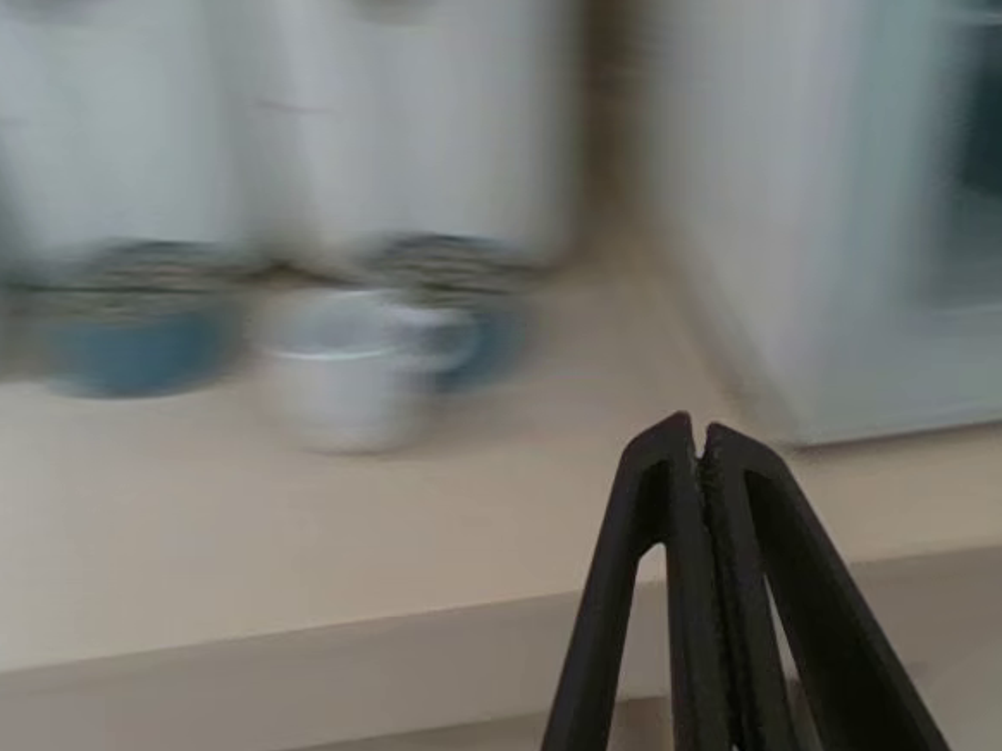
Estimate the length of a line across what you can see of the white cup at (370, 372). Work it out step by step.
Physical size ≈ 9.3 cm
Opposite edges: (370, 290), (370, 452)
Apparent size = 452 - 290 = 162 px
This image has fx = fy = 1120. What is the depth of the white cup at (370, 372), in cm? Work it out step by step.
Depth = focal length · physical size / apparent size = 1120 · 9.3 / 162 = 64.3 cm
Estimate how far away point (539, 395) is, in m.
0.706
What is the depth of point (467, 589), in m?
0.577
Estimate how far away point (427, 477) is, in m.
0.645
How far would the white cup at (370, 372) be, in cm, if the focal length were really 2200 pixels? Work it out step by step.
Depth = focal length · physical size / apparent size = 2200 · 9.3 / 162 = 126.3 cm
